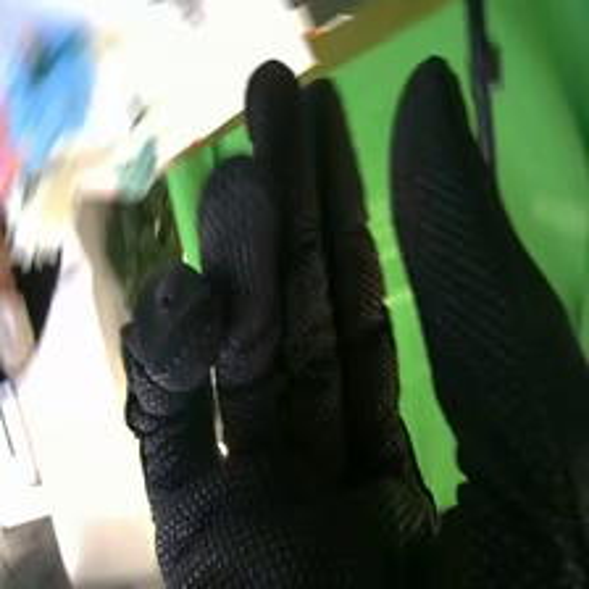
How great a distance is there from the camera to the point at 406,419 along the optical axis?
1394 mm

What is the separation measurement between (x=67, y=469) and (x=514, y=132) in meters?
3.559

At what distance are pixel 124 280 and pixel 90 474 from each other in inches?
41.25

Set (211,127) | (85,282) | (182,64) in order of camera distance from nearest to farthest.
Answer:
(182,64) < (211,127) < (85,282)

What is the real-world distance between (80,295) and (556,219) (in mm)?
3145

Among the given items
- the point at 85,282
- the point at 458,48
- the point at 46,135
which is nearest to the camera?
the point at 46,135

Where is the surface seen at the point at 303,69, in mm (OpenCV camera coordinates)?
(7, -139, 328)

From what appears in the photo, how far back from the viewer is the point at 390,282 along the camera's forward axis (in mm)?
1327

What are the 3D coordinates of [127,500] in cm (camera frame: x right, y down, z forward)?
(-157.2, 108.6, 272.9)

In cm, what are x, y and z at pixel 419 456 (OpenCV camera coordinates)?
(57.9, 43.7, 140.4)

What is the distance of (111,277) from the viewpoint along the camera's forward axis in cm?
271.1

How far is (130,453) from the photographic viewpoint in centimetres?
268.6

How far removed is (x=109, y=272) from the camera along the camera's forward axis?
268.4 cm

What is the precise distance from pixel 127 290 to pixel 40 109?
3.073 m

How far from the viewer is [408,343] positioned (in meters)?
1.345

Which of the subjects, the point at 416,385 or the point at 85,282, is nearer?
the point at 416,385

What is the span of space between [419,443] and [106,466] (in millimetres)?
2708

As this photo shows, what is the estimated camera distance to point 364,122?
123.4 centimetres

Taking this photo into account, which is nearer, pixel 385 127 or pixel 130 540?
pixel 385 127

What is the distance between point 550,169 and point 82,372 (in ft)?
10.673

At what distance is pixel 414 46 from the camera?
111.9cm

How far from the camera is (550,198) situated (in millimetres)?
1054

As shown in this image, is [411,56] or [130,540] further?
[130,540]
